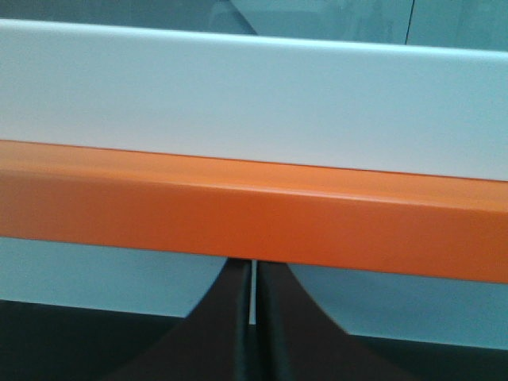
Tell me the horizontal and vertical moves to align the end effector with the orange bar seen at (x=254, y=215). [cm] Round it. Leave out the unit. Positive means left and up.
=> (+0, +3)
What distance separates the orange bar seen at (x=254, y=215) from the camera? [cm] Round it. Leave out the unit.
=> 10
